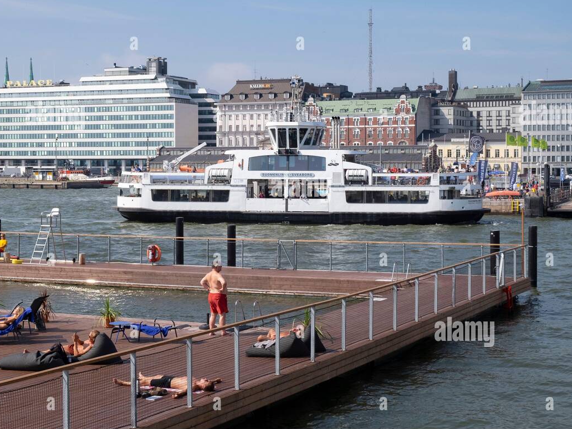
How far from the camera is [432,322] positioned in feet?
71.2

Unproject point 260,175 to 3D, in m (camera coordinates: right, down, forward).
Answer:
(-1.92, -2.87, 66.29)

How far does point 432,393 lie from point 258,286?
12.2m

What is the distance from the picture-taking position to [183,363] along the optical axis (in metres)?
14.4

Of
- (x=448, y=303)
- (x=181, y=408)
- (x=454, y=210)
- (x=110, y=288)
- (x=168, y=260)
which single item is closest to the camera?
(x=181, y=408)

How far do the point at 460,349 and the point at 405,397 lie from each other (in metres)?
4.45

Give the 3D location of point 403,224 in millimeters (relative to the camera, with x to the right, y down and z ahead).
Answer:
(8541, 703, 64366)

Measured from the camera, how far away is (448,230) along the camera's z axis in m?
59.3

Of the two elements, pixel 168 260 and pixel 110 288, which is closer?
pixel 110 288

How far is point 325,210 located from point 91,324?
44.6 m

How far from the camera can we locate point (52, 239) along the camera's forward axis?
32178mm

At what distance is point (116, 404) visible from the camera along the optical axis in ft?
44.1

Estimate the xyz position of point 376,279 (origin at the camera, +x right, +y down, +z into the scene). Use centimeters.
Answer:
(291, 208, 2866)

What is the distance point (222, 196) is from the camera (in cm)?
6709

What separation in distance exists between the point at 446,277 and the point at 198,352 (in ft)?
33.5

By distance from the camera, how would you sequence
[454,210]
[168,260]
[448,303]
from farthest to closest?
[454,210], [168,260], [448,303]

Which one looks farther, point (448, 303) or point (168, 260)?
point (168, 260)

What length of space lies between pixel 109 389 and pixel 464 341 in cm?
1135

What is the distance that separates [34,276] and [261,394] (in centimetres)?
1880

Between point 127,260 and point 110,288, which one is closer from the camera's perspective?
point 110,288

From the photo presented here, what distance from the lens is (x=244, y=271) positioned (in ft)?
102

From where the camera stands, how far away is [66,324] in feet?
69.0

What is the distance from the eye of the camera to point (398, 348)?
19900 millimetres
